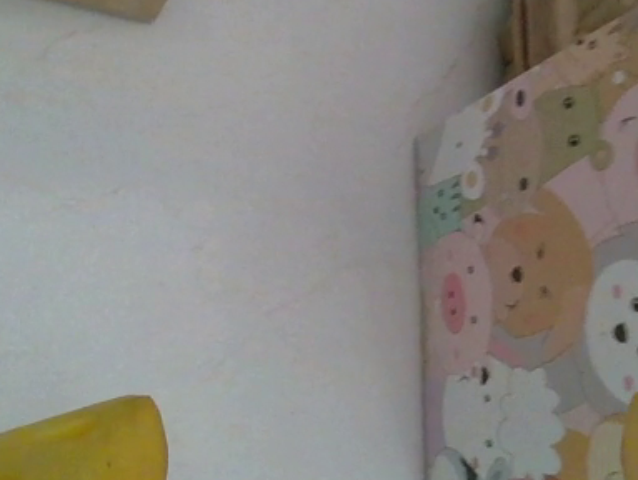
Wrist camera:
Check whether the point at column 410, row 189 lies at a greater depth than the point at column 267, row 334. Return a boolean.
True
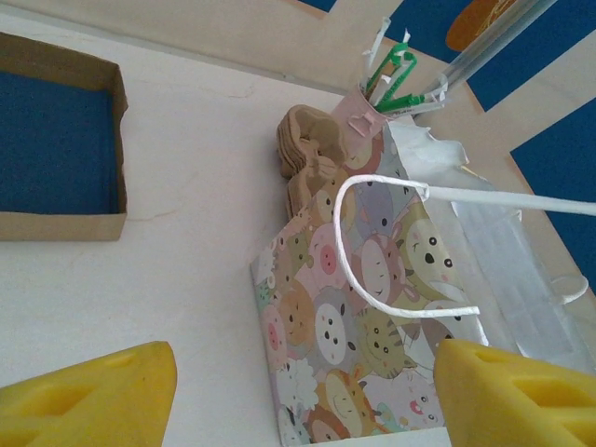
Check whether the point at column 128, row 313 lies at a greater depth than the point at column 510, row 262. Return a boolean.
True
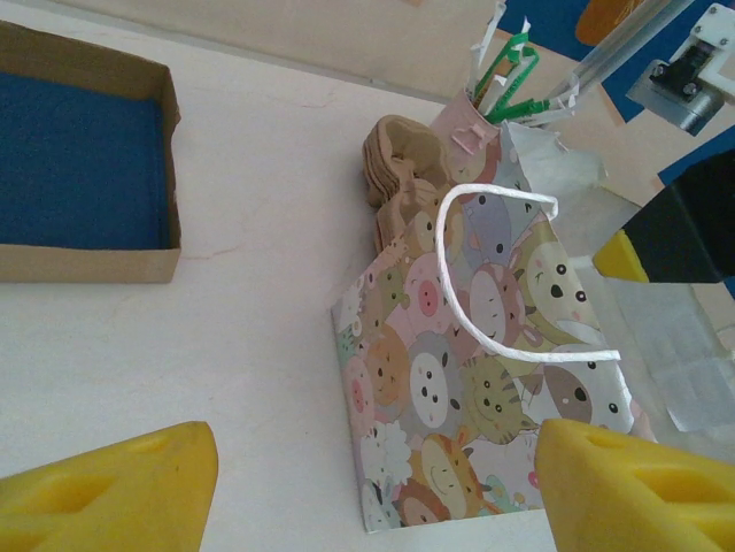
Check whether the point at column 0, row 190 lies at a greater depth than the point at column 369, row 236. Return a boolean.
False
